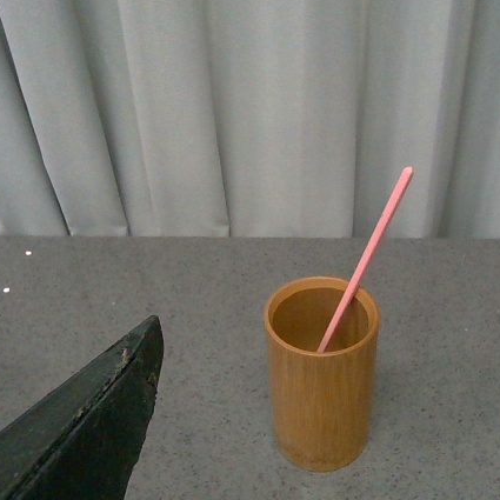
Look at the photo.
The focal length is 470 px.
### How long is it, the cup, in mm? Tell me briefly.
About 147 millimetres, I think.

### Verify: width of the cup > 120 millimetres?
no

